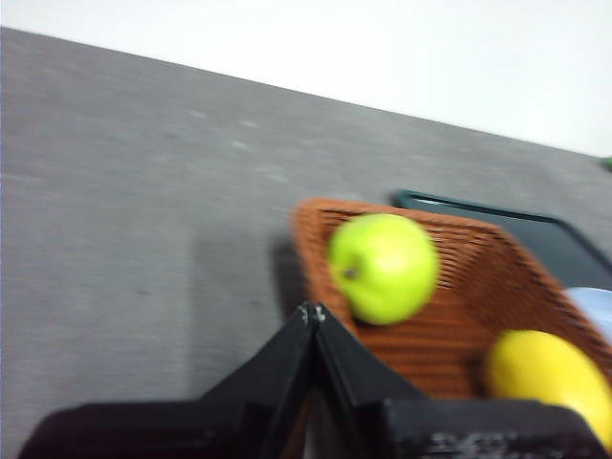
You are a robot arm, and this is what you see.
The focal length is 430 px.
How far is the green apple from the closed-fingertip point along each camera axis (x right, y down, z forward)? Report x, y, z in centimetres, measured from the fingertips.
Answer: [4.1, -1.2, 12.6]
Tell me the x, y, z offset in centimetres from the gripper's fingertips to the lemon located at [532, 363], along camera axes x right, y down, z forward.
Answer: [12.3, 4.9, 11.3]
